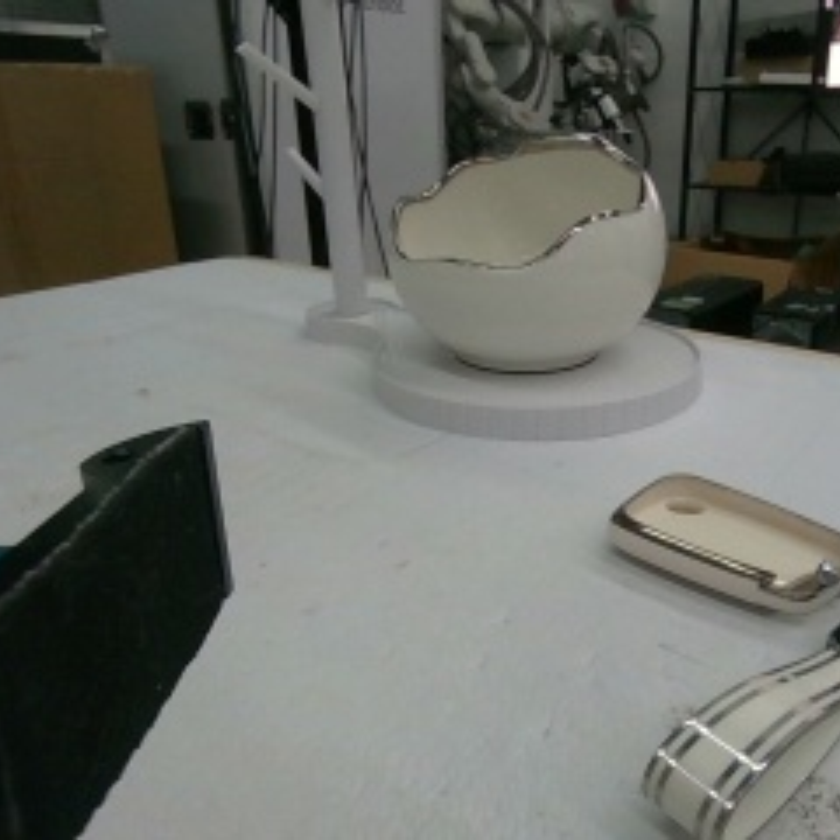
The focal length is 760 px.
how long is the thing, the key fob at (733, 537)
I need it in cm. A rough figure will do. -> Around 7 cm long.
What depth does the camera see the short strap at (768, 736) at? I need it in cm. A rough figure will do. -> It's 15 cm away.
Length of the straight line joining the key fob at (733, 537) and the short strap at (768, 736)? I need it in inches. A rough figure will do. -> About 3 in apart.
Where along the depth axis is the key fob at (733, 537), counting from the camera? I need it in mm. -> That's 230 mm.
